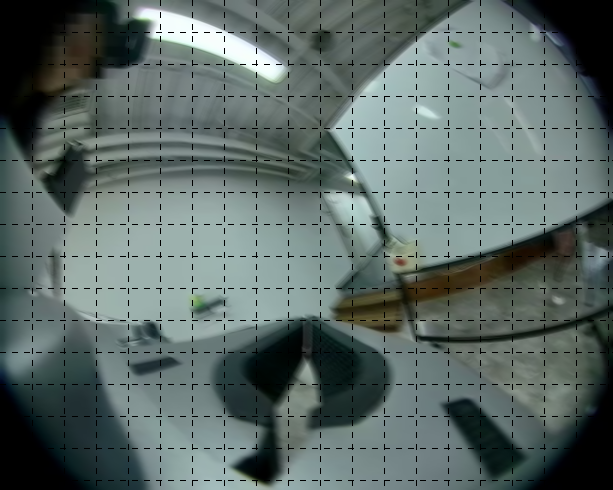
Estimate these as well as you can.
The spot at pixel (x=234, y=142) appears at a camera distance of 1.29 m.
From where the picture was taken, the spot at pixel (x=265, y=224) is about 1.84 m away.
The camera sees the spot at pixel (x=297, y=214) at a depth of 2.31 m.
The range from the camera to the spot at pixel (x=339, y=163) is 2.76 m.
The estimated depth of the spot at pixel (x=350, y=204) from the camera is 3.86 m.
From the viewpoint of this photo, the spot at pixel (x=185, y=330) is 0.87 m away.
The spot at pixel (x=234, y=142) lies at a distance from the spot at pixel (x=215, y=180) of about 0.54 m.
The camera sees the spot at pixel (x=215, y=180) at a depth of 1.54 m.
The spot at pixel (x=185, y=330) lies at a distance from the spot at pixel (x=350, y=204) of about 4.12 m.
